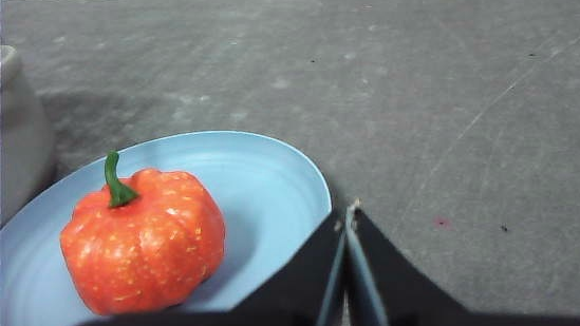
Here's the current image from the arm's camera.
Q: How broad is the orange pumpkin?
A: approximately 8.0 centimeters
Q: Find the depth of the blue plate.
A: approximately 32.9 centimeters
